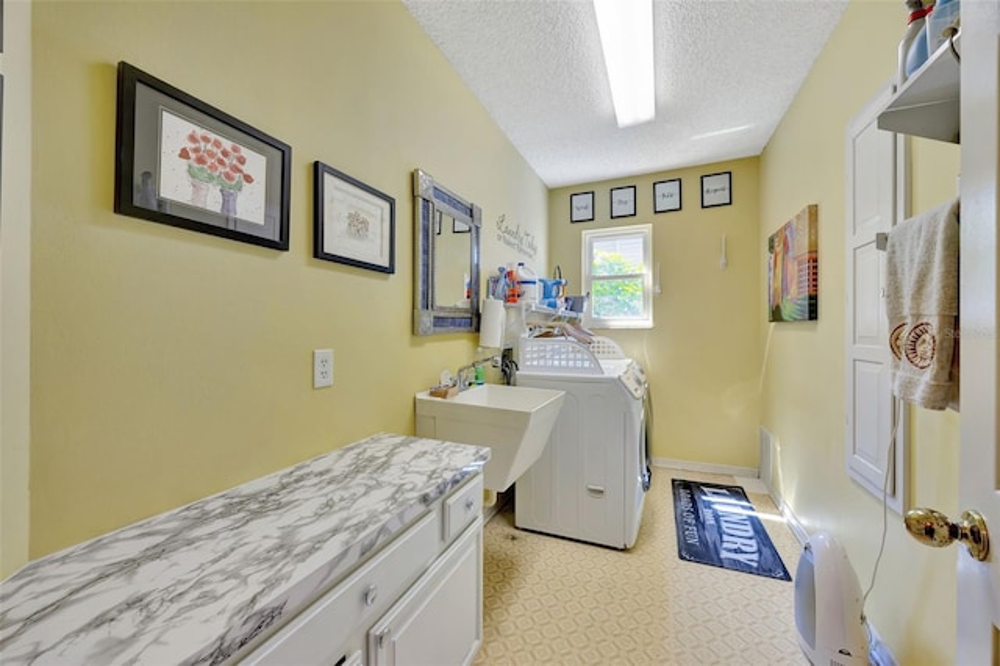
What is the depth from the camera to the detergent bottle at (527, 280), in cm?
259.8
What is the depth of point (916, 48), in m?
0.763
